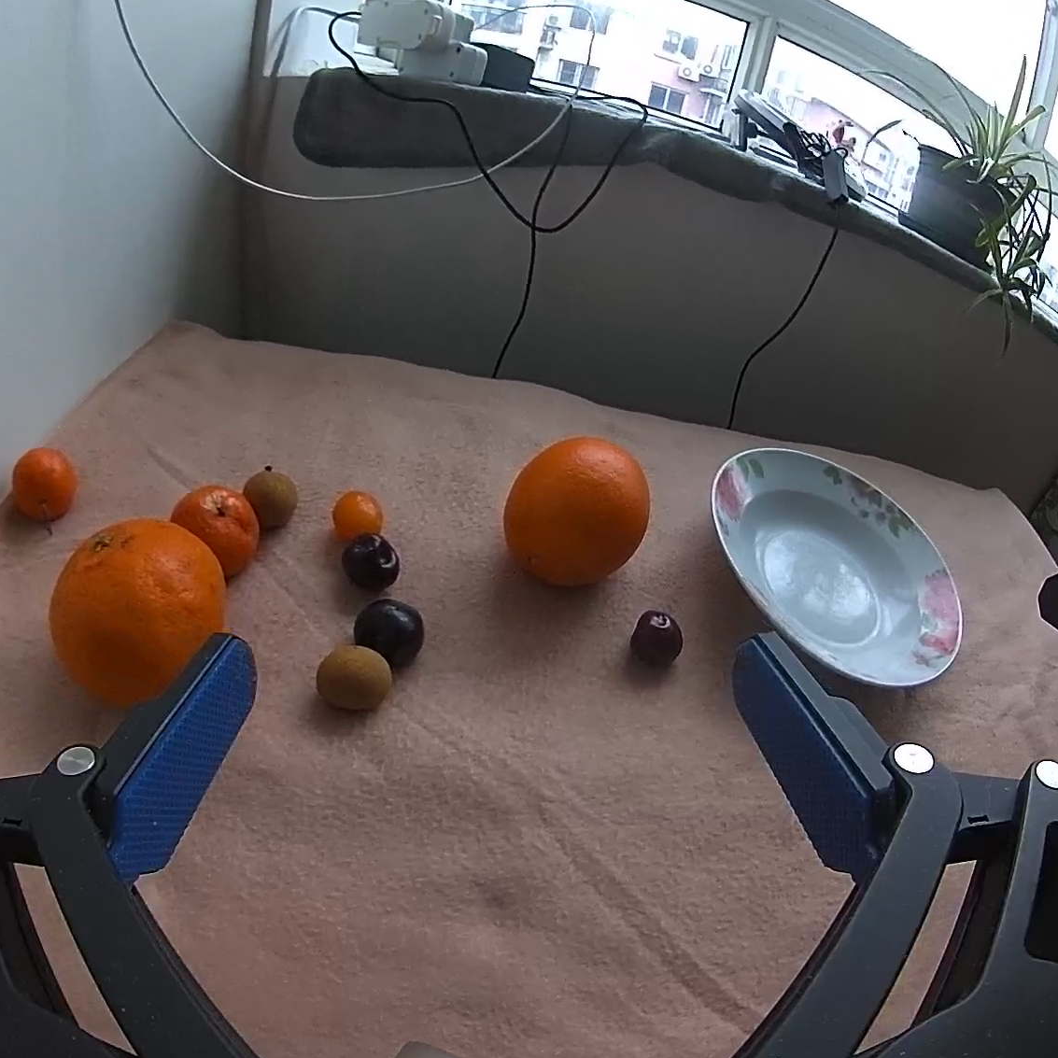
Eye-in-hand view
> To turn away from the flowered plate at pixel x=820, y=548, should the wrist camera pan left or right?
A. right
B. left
B.
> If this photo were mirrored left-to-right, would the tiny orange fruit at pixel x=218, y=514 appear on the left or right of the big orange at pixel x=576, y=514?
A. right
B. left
A.
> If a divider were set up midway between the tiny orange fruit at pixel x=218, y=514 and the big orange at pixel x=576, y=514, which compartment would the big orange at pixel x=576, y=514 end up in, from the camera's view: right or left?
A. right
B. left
A.
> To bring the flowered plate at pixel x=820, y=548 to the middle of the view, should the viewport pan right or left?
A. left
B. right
B.
